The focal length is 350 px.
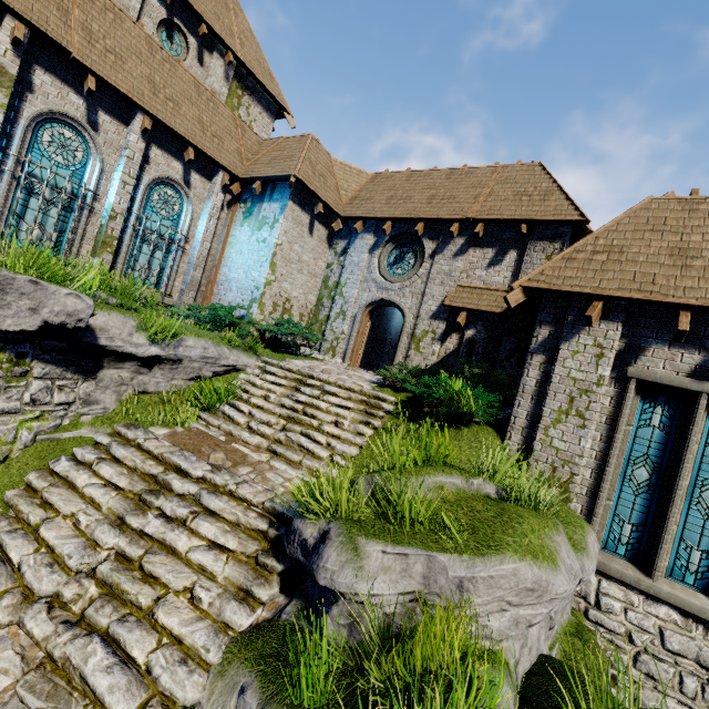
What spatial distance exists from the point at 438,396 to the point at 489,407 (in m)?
1.71

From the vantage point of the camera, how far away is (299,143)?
14.8 m

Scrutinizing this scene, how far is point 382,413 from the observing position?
8.80 m

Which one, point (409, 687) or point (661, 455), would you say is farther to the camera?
point (661, 455)

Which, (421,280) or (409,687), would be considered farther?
(421,280)

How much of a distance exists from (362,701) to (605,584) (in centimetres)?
603

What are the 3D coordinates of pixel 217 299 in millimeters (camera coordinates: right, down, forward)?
(-5442, -2181, 14102)

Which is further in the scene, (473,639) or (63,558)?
(63,558)

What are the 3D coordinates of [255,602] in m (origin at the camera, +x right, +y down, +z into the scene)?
(-1.28, 3.20, 4.58)

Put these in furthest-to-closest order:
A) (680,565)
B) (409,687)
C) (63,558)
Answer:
1. (680,565)
2. (63,558)
3. (409,687)

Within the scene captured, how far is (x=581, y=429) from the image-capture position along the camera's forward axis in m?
7.19

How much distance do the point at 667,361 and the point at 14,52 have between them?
1596 centimetres

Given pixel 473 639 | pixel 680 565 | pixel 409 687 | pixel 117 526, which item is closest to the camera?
pixel 409 687

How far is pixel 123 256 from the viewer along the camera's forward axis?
11531 mm

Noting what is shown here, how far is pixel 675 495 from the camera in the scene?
640 centimetres

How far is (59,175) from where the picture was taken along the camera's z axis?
31.8 feet

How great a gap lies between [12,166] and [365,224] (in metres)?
10.6

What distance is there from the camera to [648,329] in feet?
23.2

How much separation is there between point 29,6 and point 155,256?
252 inches

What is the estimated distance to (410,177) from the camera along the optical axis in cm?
1535

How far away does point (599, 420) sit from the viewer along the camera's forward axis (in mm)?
7227

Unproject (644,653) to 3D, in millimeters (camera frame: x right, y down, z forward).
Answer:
(4932, 5083, 6035)

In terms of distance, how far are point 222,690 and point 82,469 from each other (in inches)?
181
